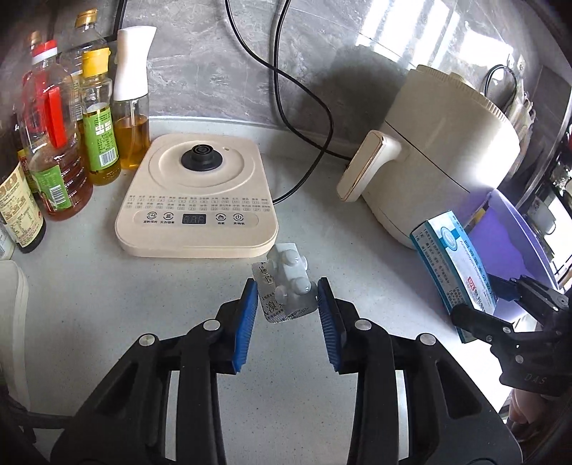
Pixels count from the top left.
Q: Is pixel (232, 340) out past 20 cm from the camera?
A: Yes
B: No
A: B
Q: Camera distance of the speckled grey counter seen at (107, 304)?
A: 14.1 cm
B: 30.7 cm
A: A
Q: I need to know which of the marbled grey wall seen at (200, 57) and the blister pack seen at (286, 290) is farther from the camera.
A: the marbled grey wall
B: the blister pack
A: A
